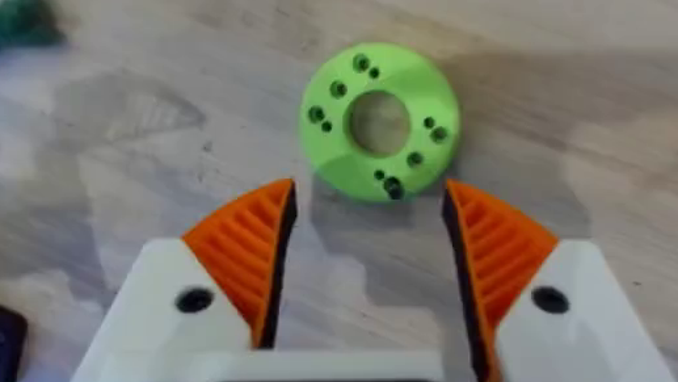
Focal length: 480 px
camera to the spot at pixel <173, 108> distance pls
Approx. 302 mm
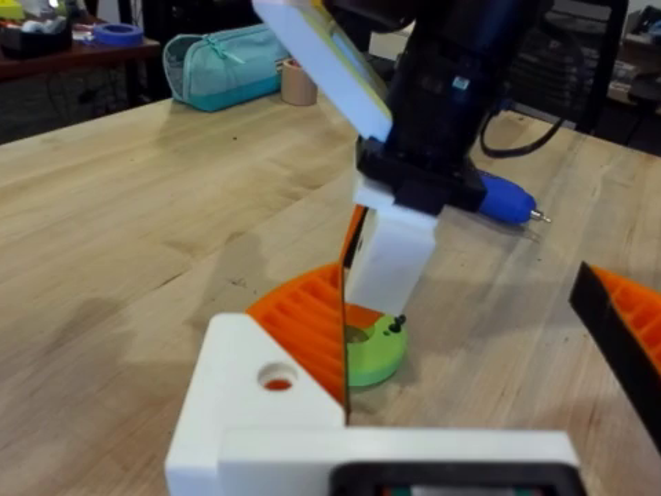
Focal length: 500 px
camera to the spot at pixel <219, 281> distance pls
Approx. 435 mm
